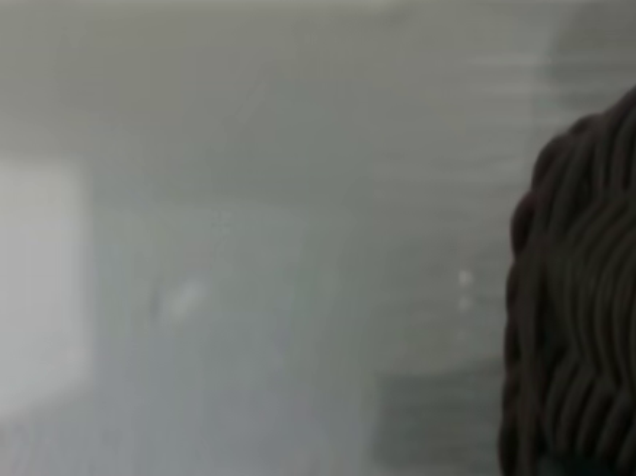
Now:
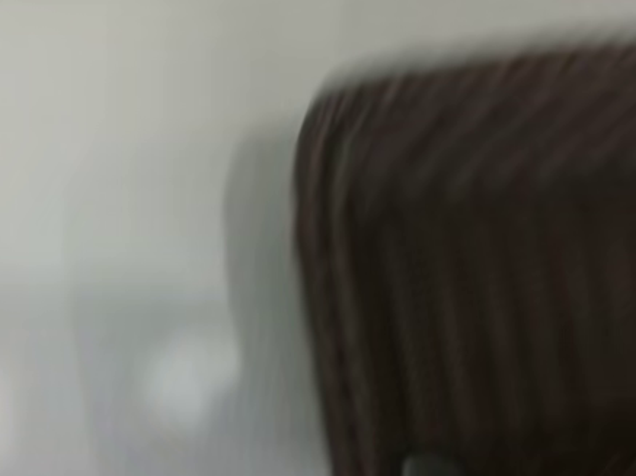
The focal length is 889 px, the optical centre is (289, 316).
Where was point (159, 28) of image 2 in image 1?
out of view
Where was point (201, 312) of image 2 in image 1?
[339, 266]
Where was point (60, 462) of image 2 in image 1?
out of view
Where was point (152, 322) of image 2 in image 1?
[239, 276]
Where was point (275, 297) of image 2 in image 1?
[487, 253]
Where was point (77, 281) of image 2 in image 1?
[98, 176]
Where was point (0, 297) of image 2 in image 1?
out of view
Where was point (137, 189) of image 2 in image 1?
out of view
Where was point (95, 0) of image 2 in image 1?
out of view
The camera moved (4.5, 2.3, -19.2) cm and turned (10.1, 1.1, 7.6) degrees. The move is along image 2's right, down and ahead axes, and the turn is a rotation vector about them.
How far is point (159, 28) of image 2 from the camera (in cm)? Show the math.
Match in image 1: out of view, so can't triangulate
Depth by eye: about 37.4 cm
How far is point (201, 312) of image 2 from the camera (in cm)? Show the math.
Match in image 1: (339, 266)
Lens distortion: small
Corrected for the turn = (339, 266) rotated by (-10.1, -1.1, -7.6) degrees = (325, 418)
Disparity in x = 325 - 201 = 124 px
Pixels from centre = 325 - 289 = 36 px
Depth = (focal length * move right - pixels from centre * move ahead) / disparity = (889 * 4.5 - 36 * (-19.2)) / 124 = (4000.5 - (-691.2)) / 124 = 4691.7 / 124 = 37.8 cm
